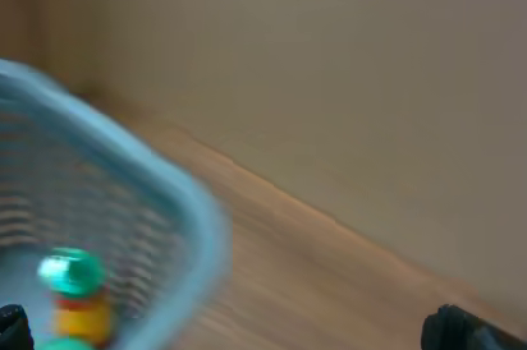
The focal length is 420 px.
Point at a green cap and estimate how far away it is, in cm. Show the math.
Position in the image: (72, 273)
Edge pixels: (71, 248), (71, 296)
Size in pixels = 296 - 248 = 48 px
True size ≈ 4.1 cm
Depth = focal length * true size / size in pixels = 420 * 4.1 / 48 = 35.9 cm
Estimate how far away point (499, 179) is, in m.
0.51
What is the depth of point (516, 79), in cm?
43.8
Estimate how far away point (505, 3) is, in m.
0.40
